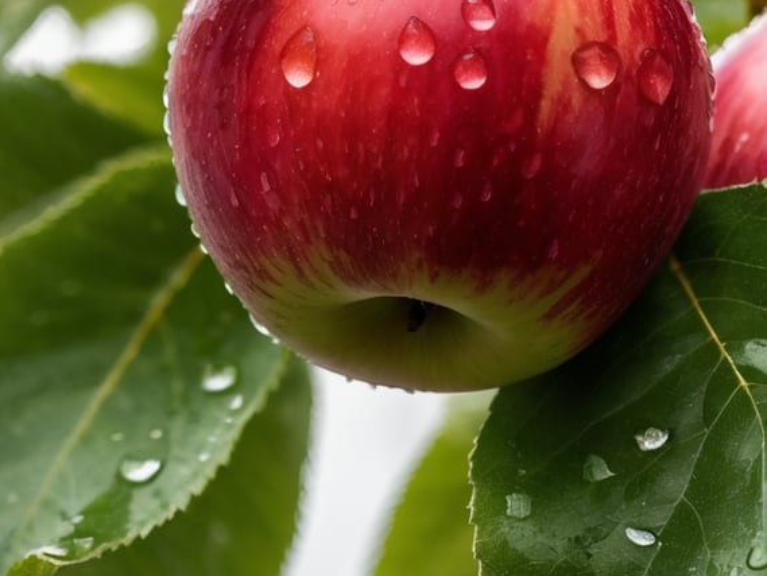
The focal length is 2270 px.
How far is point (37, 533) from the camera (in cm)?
34.0
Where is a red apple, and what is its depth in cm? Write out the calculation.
Location: (437, 126)
Opposite edges: (173, 118), (707, 139)
Size in pixels = √((707 − 173)² + (139 − 118)²) = 534 px
Real size ≈ 7.3 cm
Distance = focal length × real size ÷ size in pixels = 2270 × 7.3 ÷ 534 = 31.0 cm
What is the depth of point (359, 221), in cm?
30.4
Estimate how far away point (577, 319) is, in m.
0.32
